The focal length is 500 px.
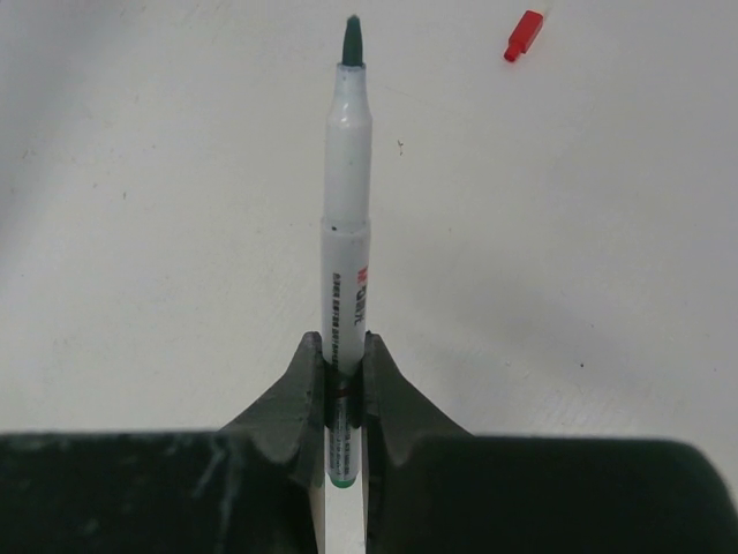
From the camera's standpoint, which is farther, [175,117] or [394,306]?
[175,117]

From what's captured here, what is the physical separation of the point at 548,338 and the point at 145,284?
0.298 m

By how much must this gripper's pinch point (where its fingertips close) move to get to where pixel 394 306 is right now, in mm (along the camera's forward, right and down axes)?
(184, 23, 0)

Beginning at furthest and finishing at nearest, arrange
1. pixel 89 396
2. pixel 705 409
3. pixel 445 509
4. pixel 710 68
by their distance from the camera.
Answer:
pixel 89 396 > pixel 710 68 > pixel 705 409 > pixel 445 509

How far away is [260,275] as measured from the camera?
1.188 ft

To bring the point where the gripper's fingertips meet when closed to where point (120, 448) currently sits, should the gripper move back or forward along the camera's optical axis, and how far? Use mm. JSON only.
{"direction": "back", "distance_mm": 116}

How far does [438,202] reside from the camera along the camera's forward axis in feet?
1.115

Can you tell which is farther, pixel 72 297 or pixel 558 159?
pixel 72 297

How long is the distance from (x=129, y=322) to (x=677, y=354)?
0.376 m

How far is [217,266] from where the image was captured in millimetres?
373

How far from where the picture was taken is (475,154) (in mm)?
340

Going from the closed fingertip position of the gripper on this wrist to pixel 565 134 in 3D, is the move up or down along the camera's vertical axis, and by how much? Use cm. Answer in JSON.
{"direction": "up", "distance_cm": 11.2}

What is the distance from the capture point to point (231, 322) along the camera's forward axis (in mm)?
360

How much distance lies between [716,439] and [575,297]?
10.4 cm

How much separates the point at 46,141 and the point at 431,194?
36.2 cm

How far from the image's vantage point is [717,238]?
294 mm

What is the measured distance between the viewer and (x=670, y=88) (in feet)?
1.043

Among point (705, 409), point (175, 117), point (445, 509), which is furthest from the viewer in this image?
point (175, 117)

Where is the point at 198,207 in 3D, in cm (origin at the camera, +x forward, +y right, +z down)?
(38.8, -13.5, -5.5)

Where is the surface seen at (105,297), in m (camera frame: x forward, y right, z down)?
(0.393, -0.214, 0.016)

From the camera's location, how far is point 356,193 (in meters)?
0.090

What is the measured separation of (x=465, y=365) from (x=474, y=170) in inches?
5.11

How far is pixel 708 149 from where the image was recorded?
1.001 ft

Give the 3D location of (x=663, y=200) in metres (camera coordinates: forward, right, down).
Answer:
(0.306, 0.177, -0.046)

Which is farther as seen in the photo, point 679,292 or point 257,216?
point 257,216

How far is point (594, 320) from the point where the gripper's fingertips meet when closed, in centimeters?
20.8

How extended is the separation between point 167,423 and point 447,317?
0.709 feet
